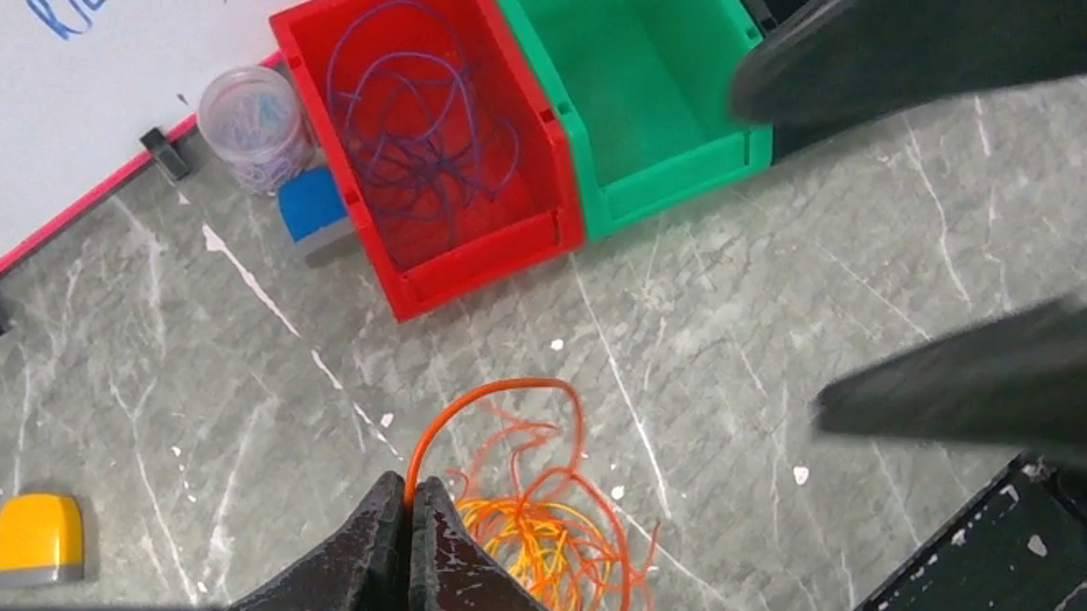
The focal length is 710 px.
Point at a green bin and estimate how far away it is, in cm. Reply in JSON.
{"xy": [631, 58], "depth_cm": 46.7}
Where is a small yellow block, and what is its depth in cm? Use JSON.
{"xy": [40, 552], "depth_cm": 39.9}
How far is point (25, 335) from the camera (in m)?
0.448
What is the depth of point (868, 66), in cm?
12.6
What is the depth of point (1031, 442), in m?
0.096
